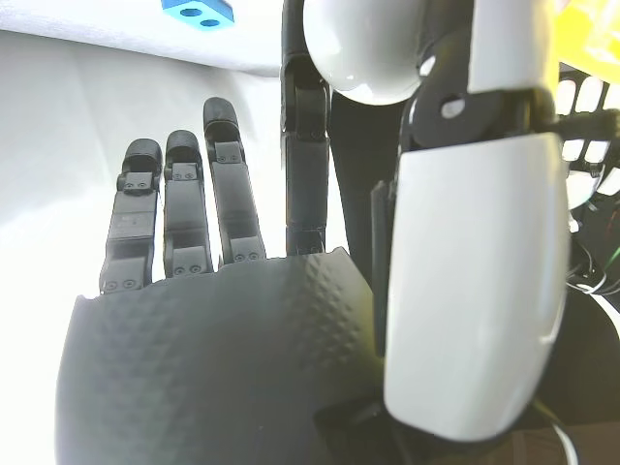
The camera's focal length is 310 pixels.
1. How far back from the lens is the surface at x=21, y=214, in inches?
Around 9.1 inches
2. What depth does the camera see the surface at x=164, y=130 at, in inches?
Around 12.4 inches
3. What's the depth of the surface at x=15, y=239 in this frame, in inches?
Around 9.0 inches
